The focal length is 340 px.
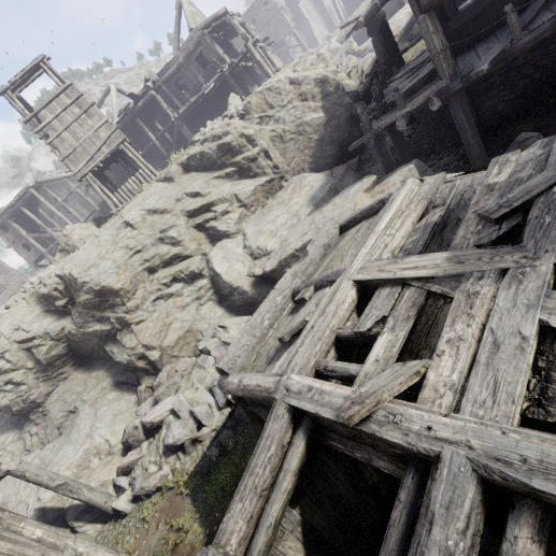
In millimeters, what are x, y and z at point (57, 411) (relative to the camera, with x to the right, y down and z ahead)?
(-9810, 5936, 14605)

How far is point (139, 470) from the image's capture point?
10318 millimetres

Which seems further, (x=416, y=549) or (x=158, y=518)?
(x=158, y=518)

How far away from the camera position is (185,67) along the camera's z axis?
25.7 meters

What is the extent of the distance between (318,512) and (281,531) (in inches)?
26.1

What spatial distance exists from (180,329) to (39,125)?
15.4m

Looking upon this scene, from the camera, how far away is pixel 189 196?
15.3 meters

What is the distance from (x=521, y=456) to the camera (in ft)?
7.74

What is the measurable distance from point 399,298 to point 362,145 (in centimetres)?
1666

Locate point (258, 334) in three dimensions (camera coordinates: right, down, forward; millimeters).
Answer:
(-392, 1128, 6671)

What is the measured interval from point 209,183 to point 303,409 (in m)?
13.9

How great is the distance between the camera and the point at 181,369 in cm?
1246

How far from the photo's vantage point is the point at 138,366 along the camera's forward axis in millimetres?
12911

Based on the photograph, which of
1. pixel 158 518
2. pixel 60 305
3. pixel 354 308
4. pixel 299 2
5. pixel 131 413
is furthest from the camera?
pixel 299 2

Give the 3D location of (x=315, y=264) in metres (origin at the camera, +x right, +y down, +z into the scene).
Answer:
(0.82, -0.29, 7.72)

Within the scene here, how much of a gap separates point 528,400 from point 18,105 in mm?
25042

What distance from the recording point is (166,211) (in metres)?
14.8

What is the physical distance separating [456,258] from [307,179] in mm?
13892

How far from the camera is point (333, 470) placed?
4.73 m

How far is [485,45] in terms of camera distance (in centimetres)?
1031

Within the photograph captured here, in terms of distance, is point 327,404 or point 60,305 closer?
point 327,404

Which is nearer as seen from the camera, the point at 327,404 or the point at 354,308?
the point at 327,404

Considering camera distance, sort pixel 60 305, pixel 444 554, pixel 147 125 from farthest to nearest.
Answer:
pixel 147 125 → pixel 60 305 → pixel 444 554
